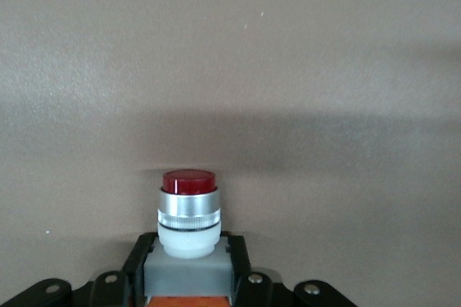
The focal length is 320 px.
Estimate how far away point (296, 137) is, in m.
0.159
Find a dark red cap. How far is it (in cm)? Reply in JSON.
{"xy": [185, 182], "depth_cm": 13.5}
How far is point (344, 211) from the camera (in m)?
0.165
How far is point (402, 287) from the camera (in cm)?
17.2
